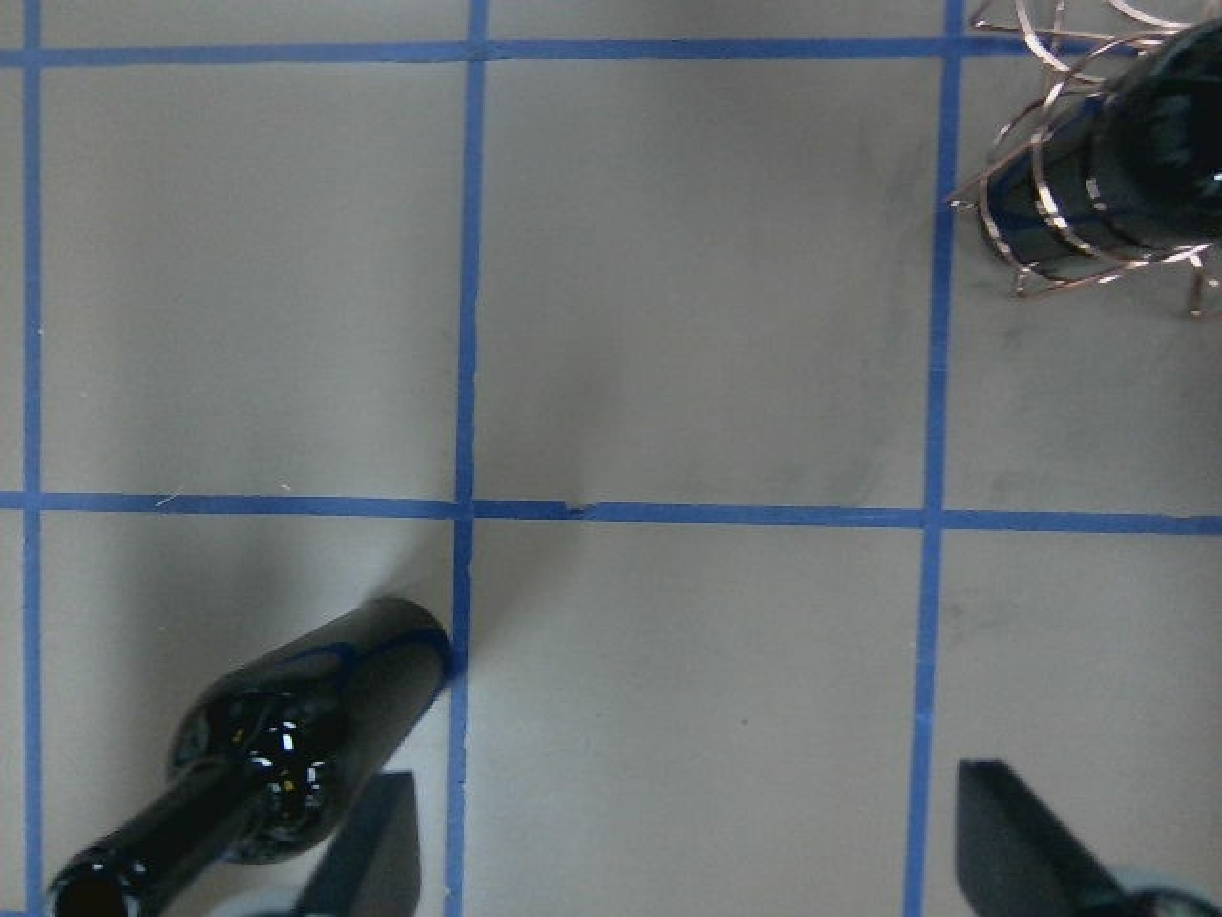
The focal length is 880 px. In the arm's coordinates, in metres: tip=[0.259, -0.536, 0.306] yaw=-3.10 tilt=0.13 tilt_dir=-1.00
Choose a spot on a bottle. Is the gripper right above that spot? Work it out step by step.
Bottle: at (277, 746)
Spot straight below the gripper: (679, 579)
Error right in the image ≈ -0.140 m
Error up in the image ≈ -0.035 m
Image right, in the arm's axes = (cos(yaw), sin(yaw)) = (cos(-3.10), sin(-3.10)) = (-0.999, -0.042)
Image up, in the arm's axes = (-sin(yaw), cos(yaw)) = (0.042, -0.999)
Move = error right × image right + error up × image up = -0.140 × (-0.999, -0.042) + (-0.035) × (0.042, -0.999) = (0.138, 0.041) m
Goal = tip + move = (0.259, -0.536) + (0.138, 0.041) = (0.397, -0.495) m
Distance to move = √(0.138² + 0.041²) = 0.144 m
Lined up (within 0.02 m)? 0.144 ≥ 0.02, so no
